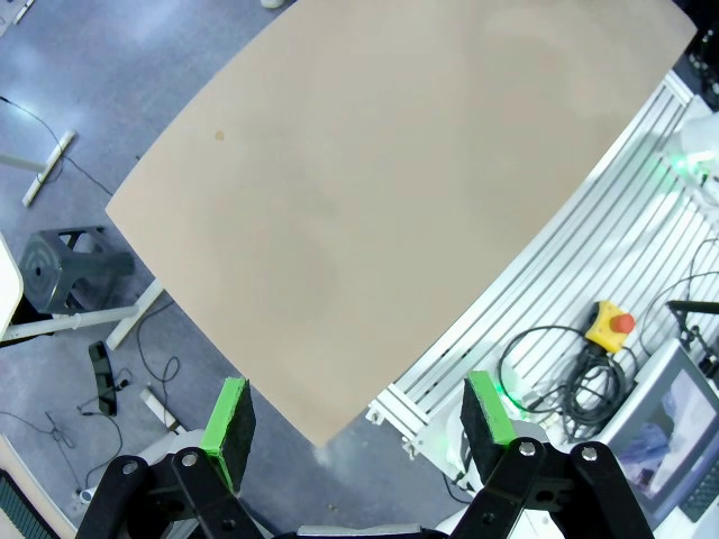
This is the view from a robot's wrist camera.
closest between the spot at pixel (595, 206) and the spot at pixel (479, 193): The spot at pixel (479, 193)
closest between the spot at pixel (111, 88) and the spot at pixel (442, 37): The spot at pixel (442, 37)
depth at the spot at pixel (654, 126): 703 millimeters
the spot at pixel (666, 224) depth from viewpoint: 706 millimeters
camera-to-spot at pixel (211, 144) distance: 653 millimeters
